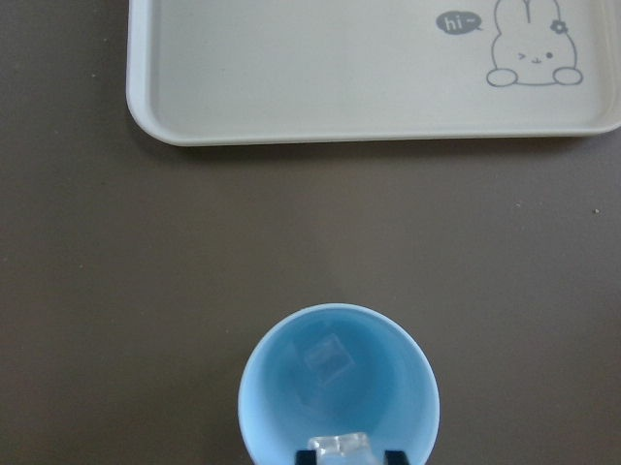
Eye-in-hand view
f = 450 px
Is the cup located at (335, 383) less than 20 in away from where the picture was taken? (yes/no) yes
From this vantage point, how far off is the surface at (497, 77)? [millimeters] approx. 278 mm
